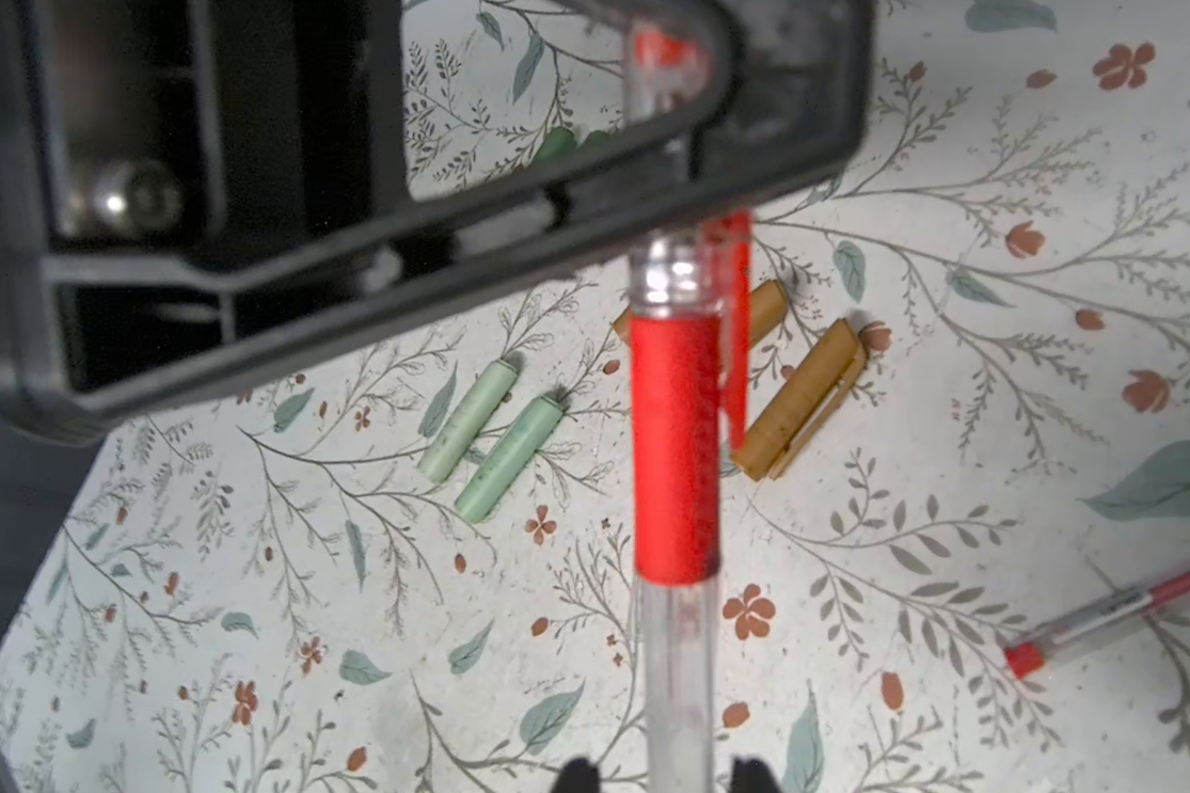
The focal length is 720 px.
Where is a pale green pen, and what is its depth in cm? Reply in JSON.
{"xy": [473, 413], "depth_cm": 30.4}
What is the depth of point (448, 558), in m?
0.30
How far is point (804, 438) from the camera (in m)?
0.24
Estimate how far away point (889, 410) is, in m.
0.23
